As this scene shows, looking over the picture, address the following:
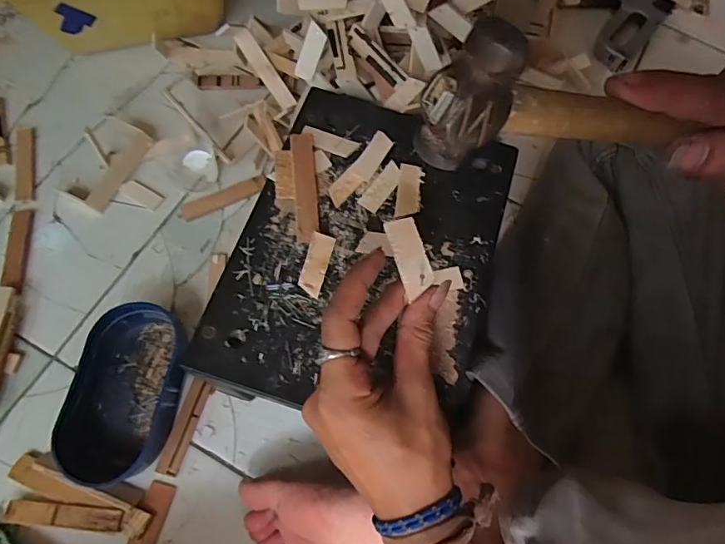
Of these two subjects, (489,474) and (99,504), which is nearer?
(489,474)

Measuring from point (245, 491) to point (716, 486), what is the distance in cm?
38.4

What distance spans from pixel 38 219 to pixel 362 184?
0.369m

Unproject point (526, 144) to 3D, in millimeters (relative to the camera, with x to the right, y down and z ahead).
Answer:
(201, -157, 593)

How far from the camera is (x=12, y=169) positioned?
55.7 cm

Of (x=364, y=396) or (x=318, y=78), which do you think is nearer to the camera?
(x=364, y=396)

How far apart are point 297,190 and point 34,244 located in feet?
1.049

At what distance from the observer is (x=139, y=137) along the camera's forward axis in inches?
22.33

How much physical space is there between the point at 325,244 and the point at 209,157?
249mm

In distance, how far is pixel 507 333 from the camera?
42.2cm

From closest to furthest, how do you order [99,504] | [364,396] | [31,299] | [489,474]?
[364,396] < [489,474] < [99,504] < [31,299]

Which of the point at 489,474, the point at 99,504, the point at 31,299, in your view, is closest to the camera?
the point at 489,474

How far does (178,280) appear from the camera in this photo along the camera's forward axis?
20.71 inches

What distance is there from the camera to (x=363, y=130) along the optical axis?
17.31 inches

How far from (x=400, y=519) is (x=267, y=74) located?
48.7 centimetres

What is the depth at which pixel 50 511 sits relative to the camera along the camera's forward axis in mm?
434

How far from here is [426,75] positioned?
496 mm

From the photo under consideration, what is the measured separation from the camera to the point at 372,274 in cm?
27.6

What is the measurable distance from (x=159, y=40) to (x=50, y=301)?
0.334 m

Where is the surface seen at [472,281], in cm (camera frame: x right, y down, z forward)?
(8.9, 0.8, 39.5)

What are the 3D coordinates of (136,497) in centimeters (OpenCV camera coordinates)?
(-19.9, 19.8, 44.2)

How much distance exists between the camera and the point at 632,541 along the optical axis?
7.11 inches

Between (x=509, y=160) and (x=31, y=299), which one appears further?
(x=31, y=299)
